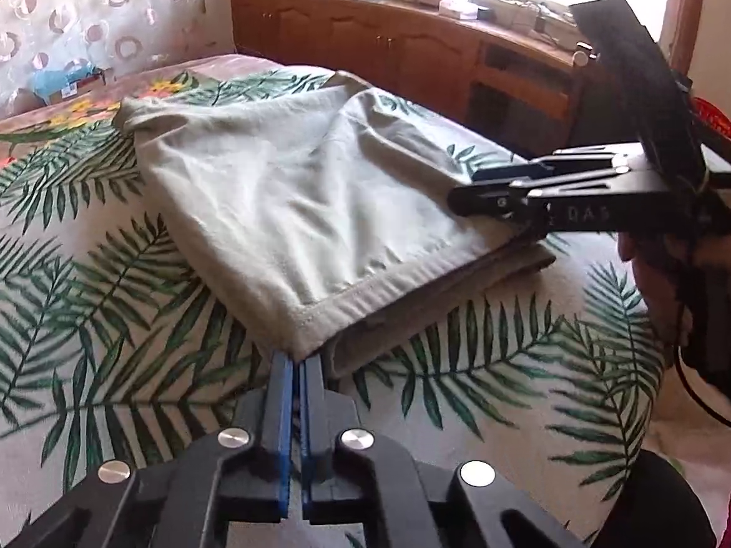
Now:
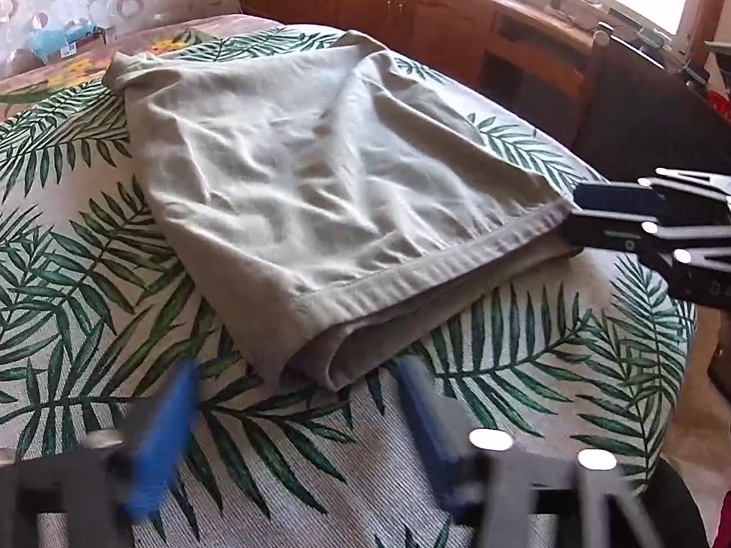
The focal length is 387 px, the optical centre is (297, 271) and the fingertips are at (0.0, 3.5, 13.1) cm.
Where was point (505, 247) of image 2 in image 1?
[478, 252]
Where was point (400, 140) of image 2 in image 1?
[383, 172]
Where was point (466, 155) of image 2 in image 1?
[444, 182]
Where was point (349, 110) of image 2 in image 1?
[337, 148]
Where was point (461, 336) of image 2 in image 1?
[438, 342]
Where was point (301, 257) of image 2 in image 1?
[298, 272]
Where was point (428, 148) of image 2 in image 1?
[408, 178]
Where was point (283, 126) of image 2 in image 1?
[278, 164]
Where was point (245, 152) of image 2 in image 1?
[245, 186]
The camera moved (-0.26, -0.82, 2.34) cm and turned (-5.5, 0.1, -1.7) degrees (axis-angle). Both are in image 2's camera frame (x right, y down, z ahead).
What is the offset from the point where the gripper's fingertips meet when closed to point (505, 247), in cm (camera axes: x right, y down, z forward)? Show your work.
Same point in image 1: (478, 252)
Lens distortion: too large to triangulate
Estimated depth ~ 15.0 cm
Right of the camera ~ 9.0 cm
Down from the camera ~ -1.0 cm
From the fingertips = (right, down, depth) - fingertips = (9.0, -1.0, 15.0) - (0.0, 3.5, 13.1) = (9.0, -4.5, 1.9) cm
If I closed now, would that point be between the fingertips? no
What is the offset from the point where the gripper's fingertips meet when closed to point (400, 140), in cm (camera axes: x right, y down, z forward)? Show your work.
Same point in image 1: (383, 172)
Lens distortion: too large to triangulate
Estimated depth ~ 20.7 cm
Right of the camera ~ 5.9 cm
Down from the camera ~ -7.5 cm
From the fingertips = (right, down, depth) - fingertips = (5.9, -7.5, 20.7) - (0.0, 3.5, 13.1) = (5.9, -11.0, 7.6) cm
If I closed now, would that point be between the fingertips? no
